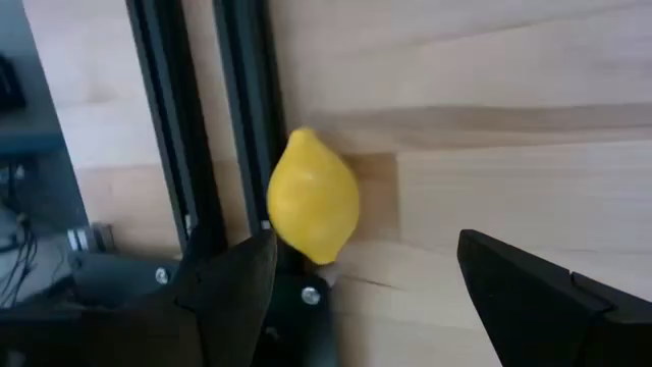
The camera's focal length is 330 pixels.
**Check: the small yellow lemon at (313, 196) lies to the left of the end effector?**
yes

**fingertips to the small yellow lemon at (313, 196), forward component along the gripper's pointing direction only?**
Roughly 2 inches.

